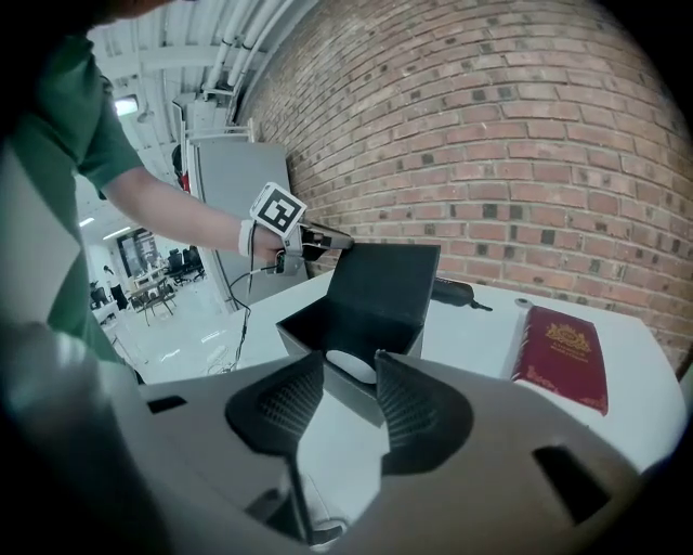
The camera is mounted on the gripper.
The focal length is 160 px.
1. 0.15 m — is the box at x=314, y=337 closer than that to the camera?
no
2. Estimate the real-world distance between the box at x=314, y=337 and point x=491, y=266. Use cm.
54.7
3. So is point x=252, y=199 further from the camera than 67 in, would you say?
no
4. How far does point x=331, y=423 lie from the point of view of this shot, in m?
0.175
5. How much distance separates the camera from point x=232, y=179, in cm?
66.8
